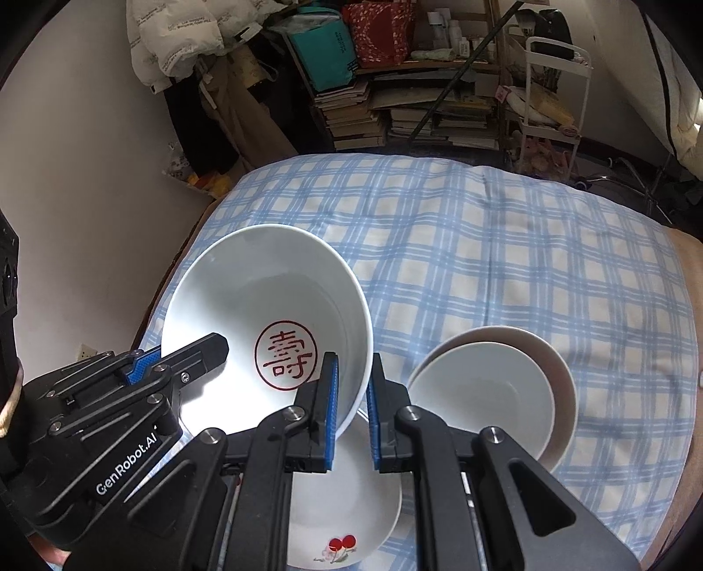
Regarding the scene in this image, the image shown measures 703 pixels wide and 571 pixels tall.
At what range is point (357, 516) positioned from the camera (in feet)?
0.589

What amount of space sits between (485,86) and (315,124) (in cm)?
65.7

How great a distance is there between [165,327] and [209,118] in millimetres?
980

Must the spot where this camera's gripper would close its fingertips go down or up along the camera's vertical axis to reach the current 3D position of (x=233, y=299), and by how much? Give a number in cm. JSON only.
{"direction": "up", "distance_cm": 3.2}

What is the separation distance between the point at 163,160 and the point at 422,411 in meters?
1.270

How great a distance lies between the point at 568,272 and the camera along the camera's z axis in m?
0.226

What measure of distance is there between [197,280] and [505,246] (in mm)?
296

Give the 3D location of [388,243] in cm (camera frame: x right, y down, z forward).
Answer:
(4.4, -5.6, 31.0)

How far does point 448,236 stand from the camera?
0.942ft

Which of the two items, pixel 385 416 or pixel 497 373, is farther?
pixel 497 373

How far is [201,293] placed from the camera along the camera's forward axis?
0.138 m

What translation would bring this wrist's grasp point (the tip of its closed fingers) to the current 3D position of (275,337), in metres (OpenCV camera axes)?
(-0.044, -0.010, 0.023)

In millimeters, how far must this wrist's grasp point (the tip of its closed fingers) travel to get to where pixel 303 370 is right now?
33

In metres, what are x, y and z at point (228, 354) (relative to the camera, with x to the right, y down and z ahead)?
(-0.073, 0.037, 0.148)

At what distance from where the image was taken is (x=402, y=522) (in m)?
0.176

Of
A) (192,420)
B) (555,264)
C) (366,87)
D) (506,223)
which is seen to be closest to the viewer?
(192,420)

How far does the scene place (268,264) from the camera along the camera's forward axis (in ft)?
0.465

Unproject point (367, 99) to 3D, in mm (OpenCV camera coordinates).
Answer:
(61, -680, 784)

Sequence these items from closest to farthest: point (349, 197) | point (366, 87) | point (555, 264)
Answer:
point (555, 264)
point (349, 197)
point (366, 87)

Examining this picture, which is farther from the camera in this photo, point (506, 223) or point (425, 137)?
point (425, 137)

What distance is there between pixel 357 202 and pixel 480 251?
177mm

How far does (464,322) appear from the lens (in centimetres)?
24.2

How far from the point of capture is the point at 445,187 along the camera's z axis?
320 mm

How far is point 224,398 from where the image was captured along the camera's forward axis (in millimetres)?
135

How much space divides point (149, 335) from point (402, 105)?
98.8 cm

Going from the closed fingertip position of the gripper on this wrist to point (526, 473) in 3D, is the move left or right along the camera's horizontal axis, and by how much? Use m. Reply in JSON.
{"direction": "right", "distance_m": 0.045}
